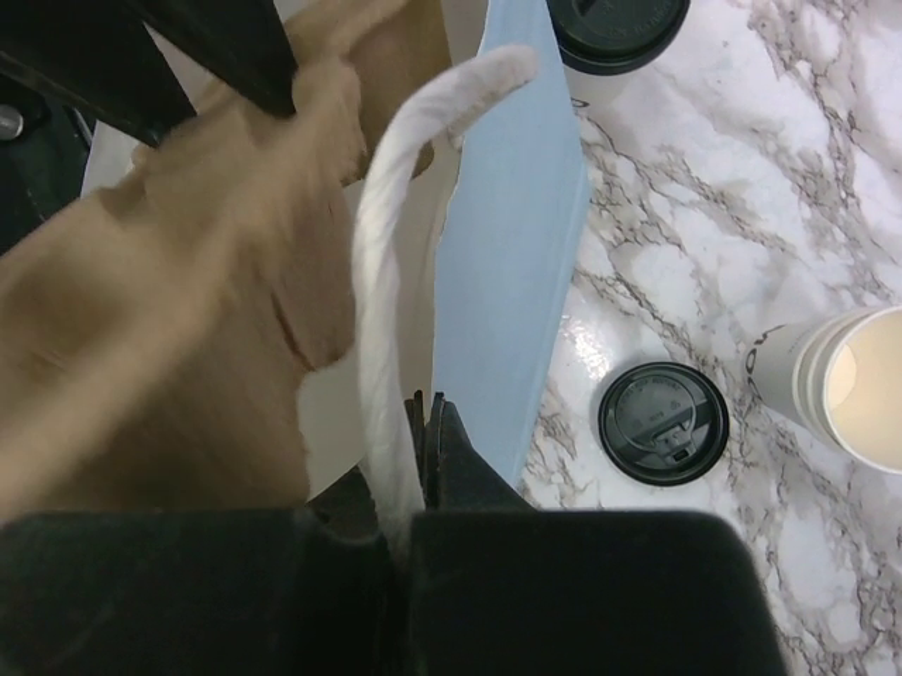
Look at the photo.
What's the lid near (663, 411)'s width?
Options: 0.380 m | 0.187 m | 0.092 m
0.092 m
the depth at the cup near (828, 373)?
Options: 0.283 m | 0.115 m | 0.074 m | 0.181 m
0.283 m
